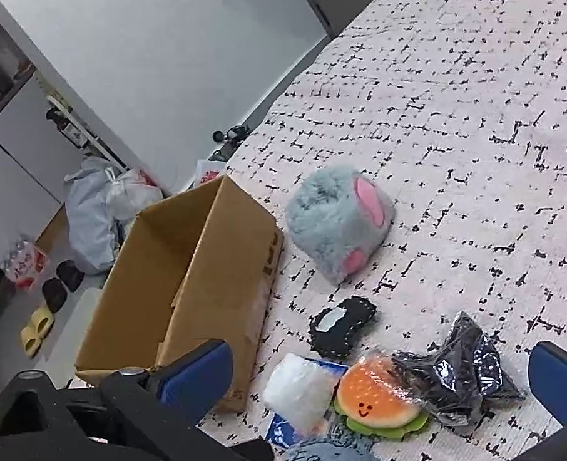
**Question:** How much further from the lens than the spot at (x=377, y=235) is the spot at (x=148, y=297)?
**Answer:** Approximately 11.8 centimetres.

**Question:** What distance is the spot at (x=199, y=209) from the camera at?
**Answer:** I'd estimate 47.2 centimetres.

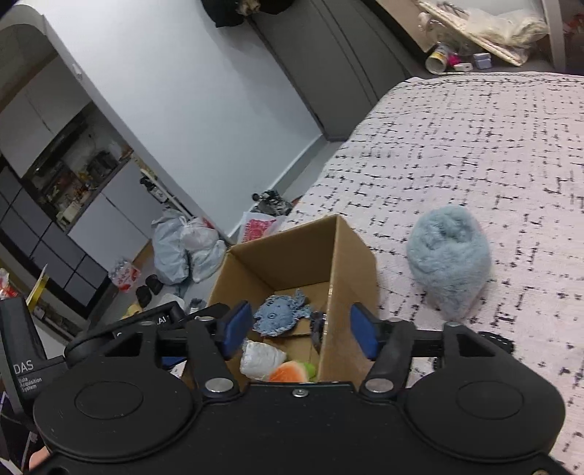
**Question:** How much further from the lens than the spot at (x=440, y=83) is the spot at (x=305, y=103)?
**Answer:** Approximately 103.1 centimetres.

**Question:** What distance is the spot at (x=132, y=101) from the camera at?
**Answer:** I'd estimate 91.4 centimetres.

